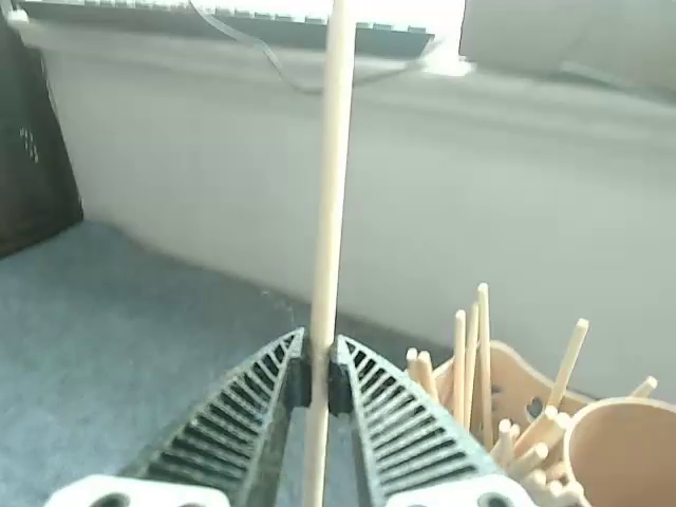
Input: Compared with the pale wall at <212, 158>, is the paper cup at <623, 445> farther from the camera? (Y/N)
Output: N
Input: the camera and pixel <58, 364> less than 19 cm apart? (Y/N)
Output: N
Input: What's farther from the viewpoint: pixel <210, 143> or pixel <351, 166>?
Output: pixel <210, 143>
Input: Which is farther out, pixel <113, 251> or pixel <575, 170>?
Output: pixel <113, 251>
